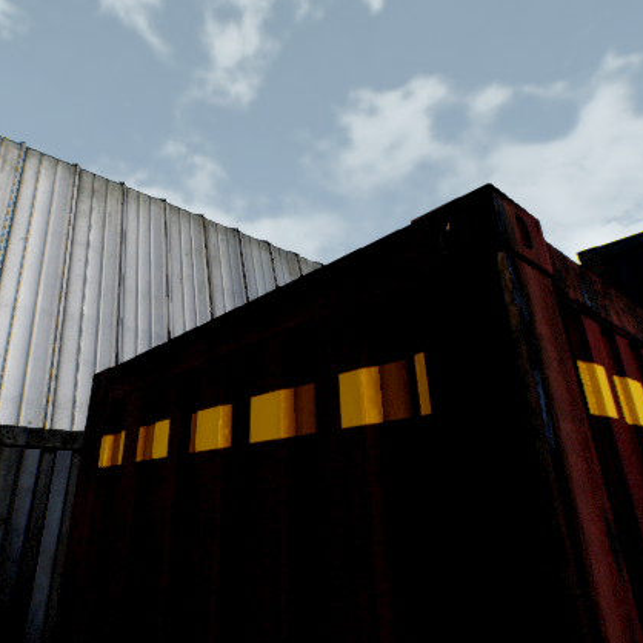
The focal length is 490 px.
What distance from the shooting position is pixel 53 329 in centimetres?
1101

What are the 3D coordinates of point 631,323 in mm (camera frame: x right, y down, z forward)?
(1217, -4, 2026)

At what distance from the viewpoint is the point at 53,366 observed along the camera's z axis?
1054cm

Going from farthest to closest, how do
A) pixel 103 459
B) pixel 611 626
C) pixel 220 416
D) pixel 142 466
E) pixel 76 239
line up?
pixel 76 239, pixel 103 459, pixel 142 466, pixel 220 416, pixel 611 626

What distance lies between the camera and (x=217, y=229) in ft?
55.2

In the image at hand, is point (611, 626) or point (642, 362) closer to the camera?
point (611, 626)

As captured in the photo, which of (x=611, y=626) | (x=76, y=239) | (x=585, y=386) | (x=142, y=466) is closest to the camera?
(x=611, y=626)

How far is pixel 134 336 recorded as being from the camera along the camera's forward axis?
12.5 metres

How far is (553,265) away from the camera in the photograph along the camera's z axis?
5.11 feet

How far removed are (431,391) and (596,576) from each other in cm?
48

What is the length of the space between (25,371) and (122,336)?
2476 millimetres

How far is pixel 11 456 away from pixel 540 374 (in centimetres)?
499

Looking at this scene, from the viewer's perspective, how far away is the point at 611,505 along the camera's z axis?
1199 mm

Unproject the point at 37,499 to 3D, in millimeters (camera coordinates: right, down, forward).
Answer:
(-2737, 1682, 4750)

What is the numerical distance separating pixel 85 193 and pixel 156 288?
3.43 metres

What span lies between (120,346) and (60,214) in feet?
13.3

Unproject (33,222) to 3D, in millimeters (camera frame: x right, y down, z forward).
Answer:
(-7314, -2546, 11870)

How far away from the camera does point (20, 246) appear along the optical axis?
37.2 feet

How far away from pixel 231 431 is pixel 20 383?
396 inches

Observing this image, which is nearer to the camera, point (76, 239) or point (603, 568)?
point (603, 568)

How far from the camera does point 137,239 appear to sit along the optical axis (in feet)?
46.1

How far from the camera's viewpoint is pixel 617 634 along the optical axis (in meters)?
1.03

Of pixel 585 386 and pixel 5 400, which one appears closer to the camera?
pixel 585 386
